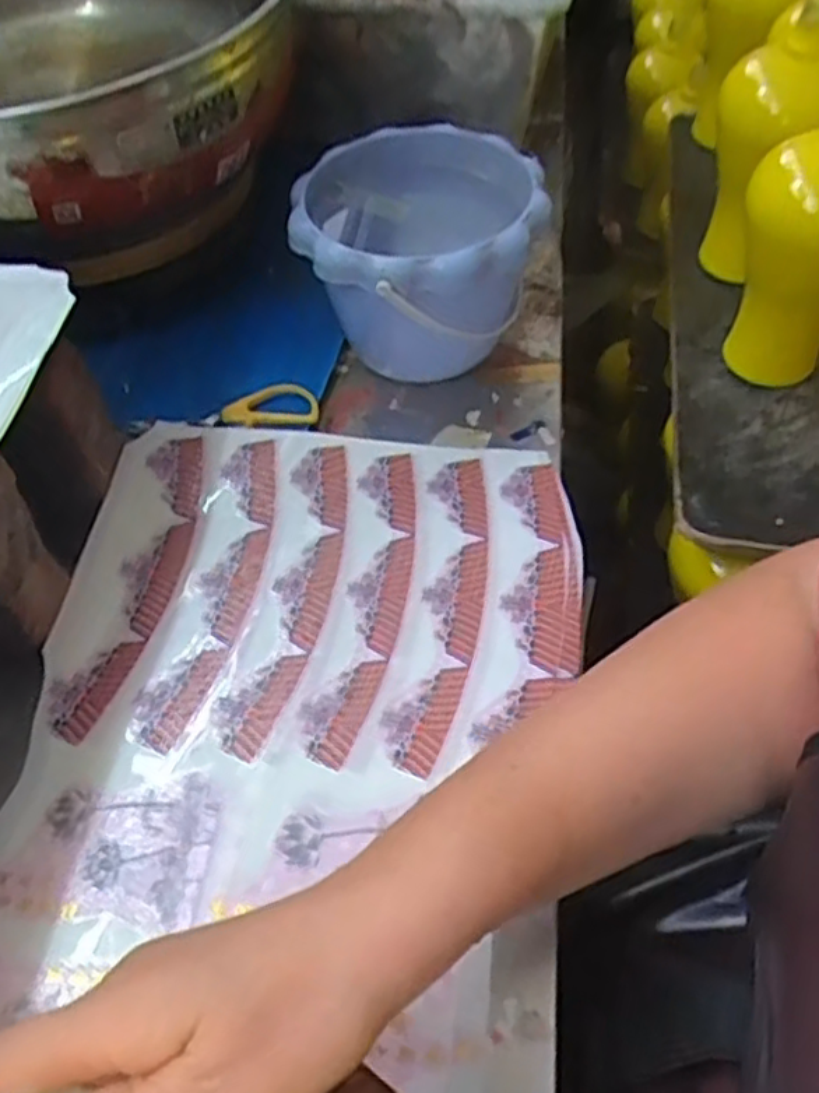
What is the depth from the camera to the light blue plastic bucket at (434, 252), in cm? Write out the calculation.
Edge pixels: (286, 222), (547, 222)
Physical span parallel to the image plane: about 16.7 cm
Span in the image = 547 - 286 = 261 px
Focal length: about 860 px
Distance from the camera = focal length * physical span / span in the image = 860 * 16.7 / 261 = 55.0 cm
